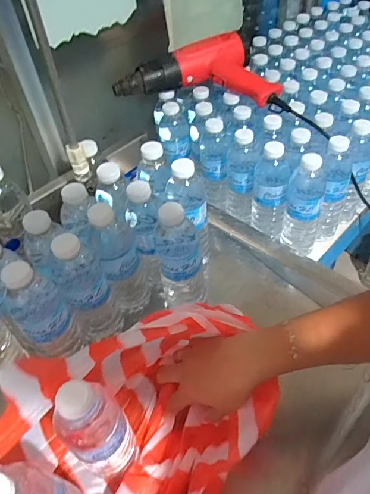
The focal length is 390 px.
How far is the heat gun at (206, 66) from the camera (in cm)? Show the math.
Edges: (114, 83), (279, 95)
True span ≈ 30.5 cm
Apparent span = √((279 - 114)² + (95 - 83)²) = 165 px
Depth = focal length · true span / apparent span = 390 · 30.5 / 165 = 72.1 cm
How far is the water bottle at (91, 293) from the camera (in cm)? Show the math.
Edges: (59, 234), (108, 336)
True span ≈ 15.1 cm
Apparent span = √((108 - 59)² + (336 - 234)²) = 113 px
Depth = focal length · true span / apparent span = 390 · 15.1 / 113 = 52.1 cm
